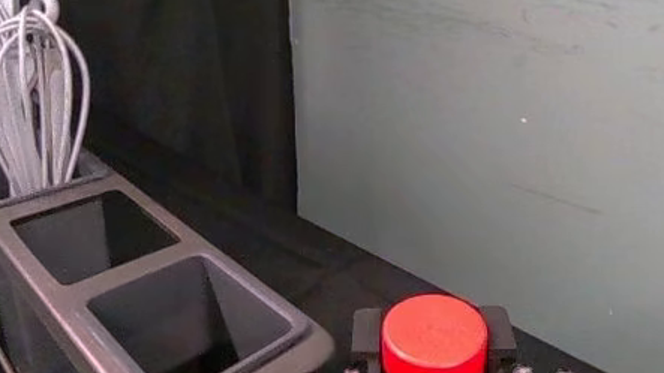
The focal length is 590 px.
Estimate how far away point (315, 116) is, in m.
0.977
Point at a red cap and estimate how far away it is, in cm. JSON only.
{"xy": [433, 337], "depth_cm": 13.3}
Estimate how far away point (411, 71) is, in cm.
82.5
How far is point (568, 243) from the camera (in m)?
0.736
